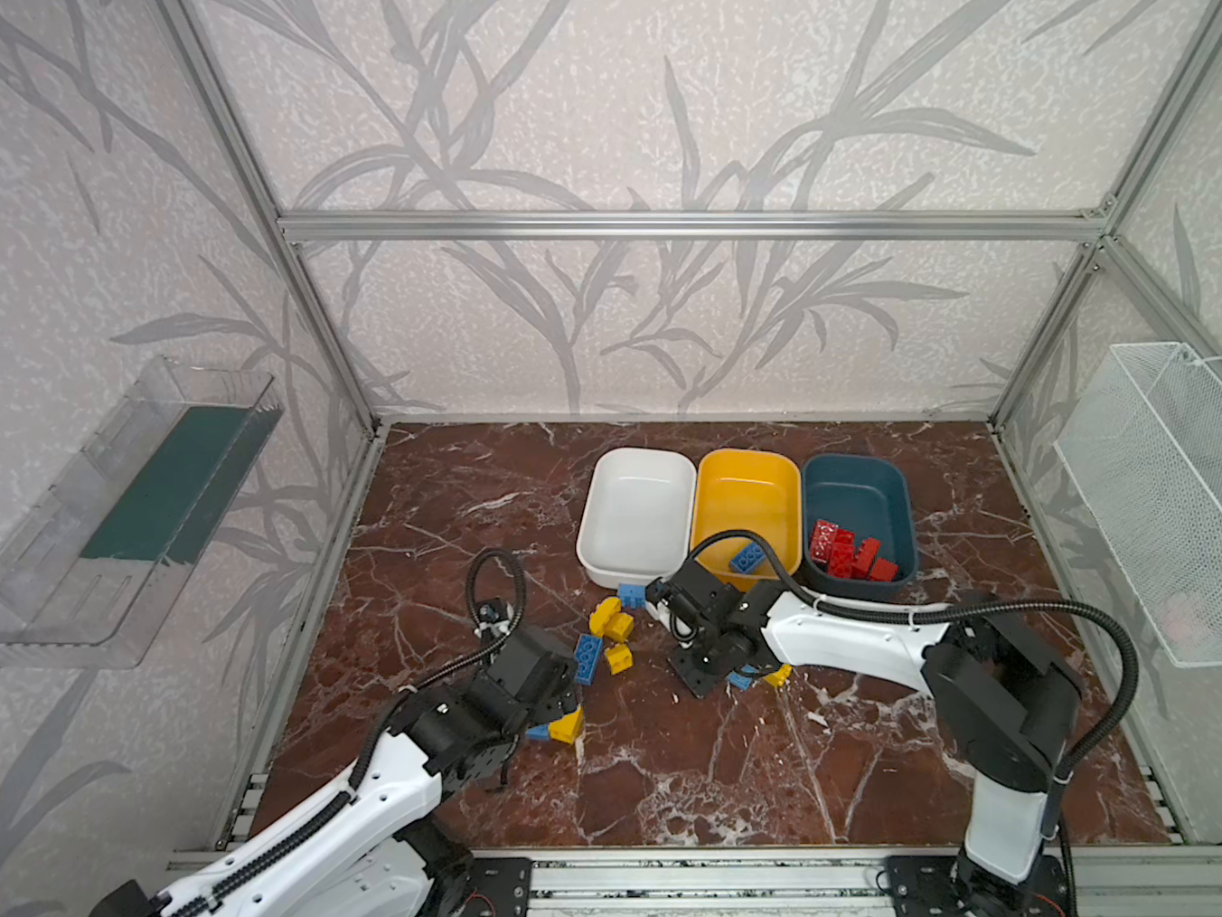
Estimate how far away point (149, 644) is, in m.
0.593
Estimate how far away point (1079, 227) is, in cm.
95.4
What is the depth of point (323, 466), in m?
1.132
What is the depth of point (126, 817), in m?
0.722
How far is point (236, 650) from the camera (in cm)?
89.9
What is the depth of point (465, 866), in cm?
67.6
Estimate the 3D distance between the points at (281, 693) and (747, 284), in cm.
92.0
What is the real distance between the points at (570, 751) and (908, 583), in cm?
54.3
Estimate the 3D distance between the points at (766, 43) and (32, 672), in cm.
102.0
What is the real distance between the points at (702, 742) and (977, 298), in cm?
81.8
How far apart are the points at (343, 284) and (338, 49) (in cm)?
34.1
